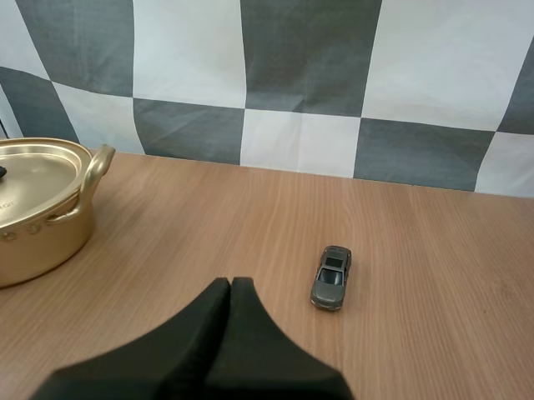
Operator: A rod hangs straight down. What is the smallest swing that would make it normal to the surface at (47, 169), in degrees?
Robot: 13 deg
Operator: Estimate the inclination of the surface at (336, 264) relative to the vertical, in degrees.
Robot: 87 deg
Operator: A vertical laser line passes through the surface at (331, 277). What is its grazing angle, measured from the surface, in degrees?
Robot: 68 deg
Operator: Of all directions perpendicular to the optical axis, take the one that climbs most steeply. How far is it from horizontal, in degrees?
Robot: 56 deg
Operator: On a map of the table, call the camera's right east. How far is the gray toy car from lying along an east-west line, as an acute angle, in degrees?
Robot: 70 deg
